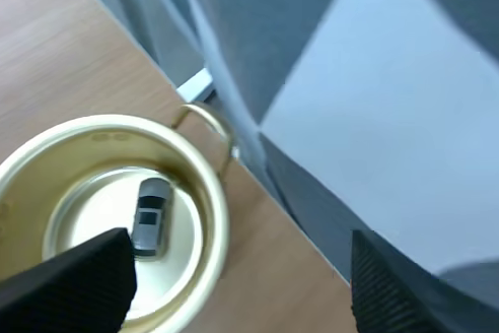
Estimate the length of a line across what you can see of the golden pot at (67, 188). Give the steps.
True span ~ 16.8 cm
Edges: (11, 155), (219, 274)
Apparent span = sqrt((219 - 11)**2 + (274 - 155)**2) = 240 px
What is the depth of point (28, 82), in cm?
36.2
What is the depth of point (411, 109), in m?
0.20
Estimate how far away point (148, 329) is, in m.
0.25
